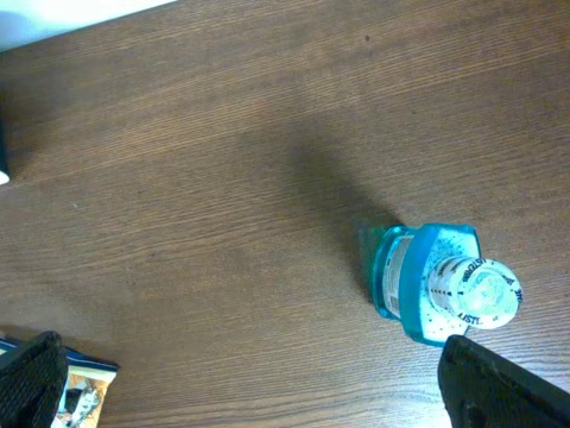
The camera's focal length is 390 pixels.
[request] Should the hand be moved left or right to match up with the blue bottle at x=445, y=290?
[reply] right
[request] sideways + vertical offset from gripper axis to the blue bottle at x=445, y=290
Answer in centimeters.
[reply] right 9.2 cm, then down 3.8 cm
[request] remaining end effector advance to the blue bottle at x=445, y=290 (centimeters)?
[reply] 8.0 cm
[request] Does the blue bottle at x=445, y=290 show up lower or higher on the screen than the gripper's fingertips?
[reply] higher
